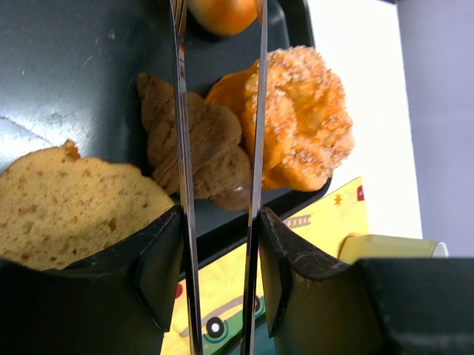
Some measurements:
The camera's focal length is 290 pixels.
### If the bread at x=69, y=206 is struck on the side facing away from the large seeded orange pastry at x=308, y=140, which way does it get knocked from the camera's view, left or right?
right

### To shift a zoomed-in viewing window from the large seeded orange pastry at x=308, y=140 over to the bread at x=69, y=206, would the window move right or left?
left

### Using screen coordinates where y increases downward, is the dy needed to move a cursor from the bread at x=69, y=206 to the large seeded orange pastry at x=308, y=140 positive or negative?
negative

